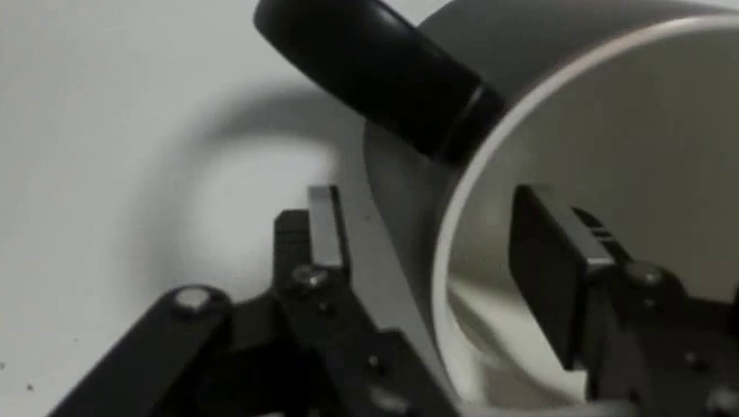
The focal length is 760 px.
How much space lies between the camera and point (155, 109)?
202 mm

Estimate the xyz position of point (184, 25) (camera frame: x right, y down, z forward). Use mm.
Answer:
(-49, -49, 195)

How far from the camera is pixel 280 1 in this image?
0.136 meters

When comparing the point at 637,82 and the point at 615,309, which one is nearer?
the point at 615,309

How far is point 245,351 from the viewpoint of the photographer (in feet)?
0.383

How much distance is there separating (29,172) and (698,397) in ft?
0.568

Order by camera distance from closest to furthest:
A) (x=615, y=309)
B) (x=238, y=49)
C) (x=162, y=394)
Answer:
(x=162, y=394), (x=615, y=309), (x=238, y=49)

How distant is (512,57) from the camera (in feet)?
0.461

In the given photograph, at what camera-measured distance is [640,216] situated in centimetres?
23.0

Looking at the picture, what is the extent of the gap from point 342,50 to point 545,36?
0.122ft

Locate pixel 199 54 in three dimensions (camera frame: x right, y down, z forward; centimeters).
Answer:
(-4.6, -4.1, 19.9)

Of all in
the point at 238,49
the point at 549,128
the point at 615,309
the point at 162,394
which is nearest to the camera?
the point at 162,394

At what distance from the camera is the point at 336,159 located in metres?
0.216

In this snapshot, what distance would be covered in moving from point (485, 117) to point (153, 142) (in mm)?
109

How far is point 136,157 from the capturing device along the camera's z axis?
207 millimetres

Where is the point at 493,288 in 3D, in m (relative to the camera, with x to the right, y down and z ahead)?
(0.036, 0.023, 0.237)

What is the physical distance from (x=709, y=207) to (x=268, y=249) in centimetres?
11.8

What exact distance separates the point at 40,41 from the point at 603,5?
137 mm

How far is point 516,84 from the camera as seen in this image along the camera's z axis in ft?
0.425

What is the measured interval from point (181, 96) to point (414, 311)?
9.5 centimetres

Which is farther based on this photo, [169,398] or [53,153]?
[53,153]

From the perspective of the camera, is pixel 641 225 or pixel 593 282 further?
pixel 641 225

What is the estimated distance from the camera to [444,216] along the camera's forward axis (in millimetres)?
127
